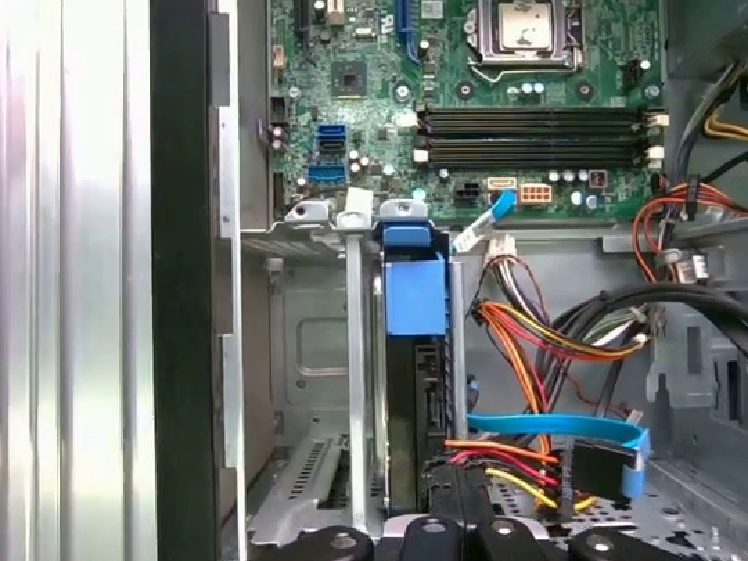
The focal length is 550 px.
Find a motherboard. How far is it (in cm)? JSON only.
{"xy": [450, 72], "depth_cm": 34.5}
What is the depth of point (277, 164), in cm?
33.9
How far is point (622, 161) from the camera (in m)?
0.34
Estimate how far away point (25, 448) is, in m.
0.34
